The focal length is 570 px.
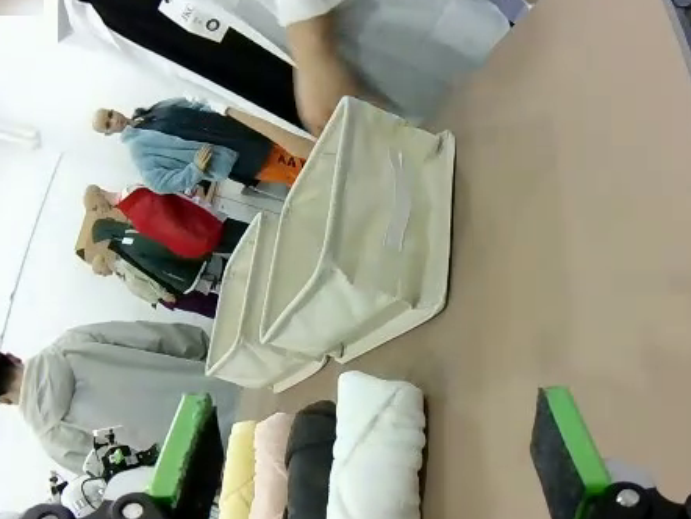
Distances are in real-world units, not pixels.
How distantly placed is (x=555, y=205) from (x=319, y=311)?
0.888ft

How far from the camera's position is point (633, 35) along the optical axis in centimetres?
37.7

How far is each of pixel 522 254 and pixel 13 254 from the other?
5465mm

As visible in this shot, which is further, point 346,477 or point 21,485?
point 21,485

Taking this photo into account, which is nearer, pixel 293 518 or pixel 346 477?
pixel 346 477

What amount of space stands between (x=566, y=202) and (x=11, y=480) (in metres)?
5.074

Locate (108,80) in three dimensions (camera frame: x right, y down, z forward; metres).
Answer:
(-1.992, -1.476, 4.289)

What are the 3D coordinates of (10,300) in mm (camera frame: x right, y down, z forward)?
(-3103, 380, 4593)

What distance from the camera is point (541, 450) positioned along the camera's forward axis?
128 millimetres

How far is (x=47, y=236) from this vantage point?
5036 mm

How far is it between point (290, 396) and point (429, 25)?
643 mm

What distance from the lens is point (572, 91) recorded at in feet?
1.434

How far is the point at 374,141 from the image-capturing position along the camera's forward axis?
1.919 ft

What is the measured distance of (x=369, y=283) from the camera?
1.727 feet

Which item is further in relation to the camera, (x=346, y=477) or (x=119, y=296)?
(x=119, y=296)

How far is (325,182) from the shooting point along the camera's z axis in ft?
2.514

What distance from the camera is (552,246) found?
41.8 centimetres

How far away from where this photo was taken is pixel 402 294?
1.785ft

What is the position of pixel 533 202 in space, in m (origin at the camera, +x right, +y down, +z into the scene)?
(0.157, -0.048, 0.455)

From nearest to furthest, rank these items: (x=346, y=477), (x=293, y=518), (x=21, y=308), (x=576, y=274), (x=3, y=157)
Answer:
(x=576, y=274), (x=346, y=477), (x=293, y=518), (x=21, y=308), (x=3, y=157)

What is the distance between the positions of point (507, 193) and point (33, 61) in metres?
4.845

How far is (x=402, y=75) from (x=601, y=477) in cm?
65.8

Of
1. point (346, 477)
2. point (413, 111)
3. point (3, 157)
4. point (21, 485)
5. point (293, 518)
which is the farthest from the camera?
point (3, 157)
